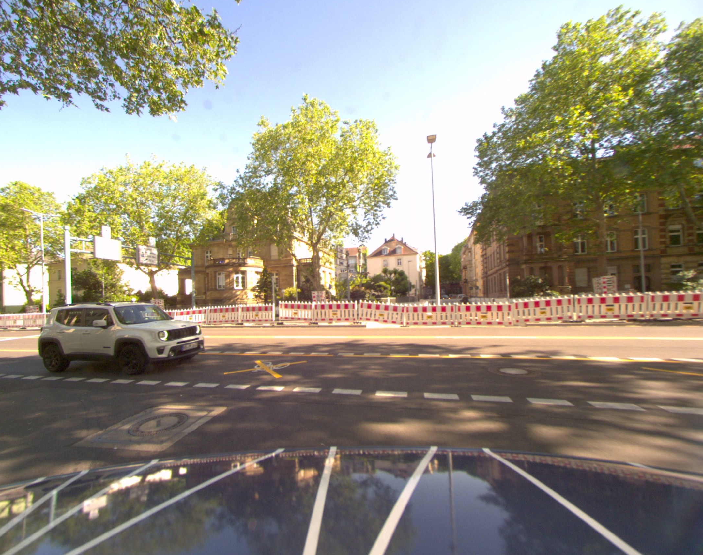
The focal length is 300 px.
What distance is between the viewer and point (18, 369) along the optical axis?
7.77 meters

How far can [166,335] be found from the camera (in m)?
6.57

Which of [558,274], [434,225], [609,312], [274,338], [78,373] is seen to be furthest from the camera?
[558,274]

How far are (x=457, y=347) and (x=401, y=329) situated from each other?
14.8 feet

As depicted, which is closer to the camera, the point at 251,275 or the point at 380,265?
the point at 251,275

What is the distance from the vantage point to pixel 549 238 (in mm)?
33057

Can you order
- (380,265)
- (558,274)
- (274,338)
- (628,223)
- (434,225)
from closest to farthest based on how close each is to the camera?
1. (274,338)
2. (434,225)
3. (628,223)
4. (558,274)
5. (380,265)

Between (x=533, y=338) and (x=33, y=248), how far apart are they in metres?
56.2

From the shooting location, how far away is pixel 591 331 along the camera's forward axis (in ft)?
37.1

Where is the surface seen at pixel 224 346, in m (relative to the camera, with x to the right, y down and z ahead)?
(-4.66, 2.51, 10.41)

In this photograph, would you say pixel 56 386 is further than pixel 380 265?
No

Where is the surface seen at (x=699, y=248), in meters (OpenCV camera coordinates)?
(33.37, -2.62, 31.12)

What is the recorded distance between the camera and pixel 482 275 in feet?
187

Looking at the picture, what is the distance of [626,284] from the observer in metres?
32.1

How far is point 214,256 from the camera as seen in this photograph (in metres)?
43.2

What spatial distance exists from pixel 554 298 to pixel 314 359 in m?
28.0

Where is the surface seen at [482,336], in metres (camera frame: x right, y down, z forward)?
(4.63, 2.12, 10.81)

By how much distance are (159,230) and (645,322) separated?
120 feet

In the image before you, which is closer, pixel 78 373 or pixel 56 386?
pixel 56 386

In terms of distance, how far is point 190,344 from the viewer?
708 cm

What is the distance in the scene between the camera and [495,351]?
8.22m

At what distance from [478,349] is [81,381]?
10137 mm

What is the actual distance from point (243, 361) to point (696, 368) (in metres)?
9.89
